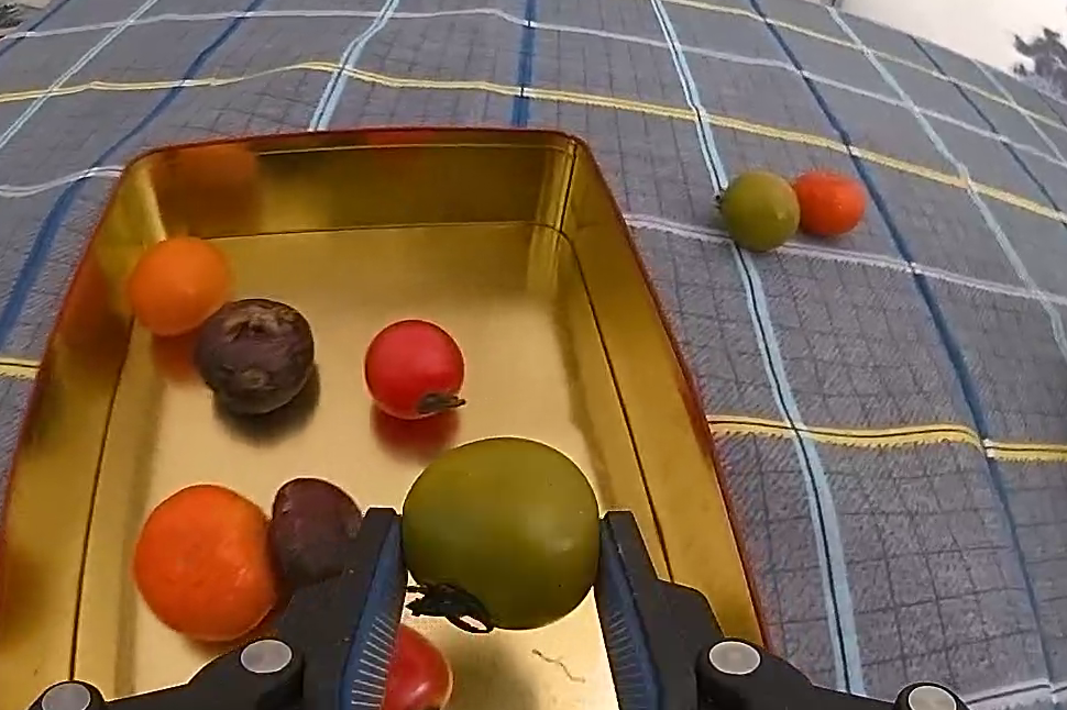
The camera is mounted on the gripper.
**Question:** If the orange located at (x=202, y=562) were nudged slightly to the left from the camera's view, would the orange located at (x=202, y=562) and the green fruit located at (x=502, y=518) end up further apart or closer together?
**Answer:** further apart

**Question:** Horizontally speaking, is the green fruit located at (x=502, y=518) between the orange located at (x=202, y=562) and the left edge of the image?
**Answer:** no

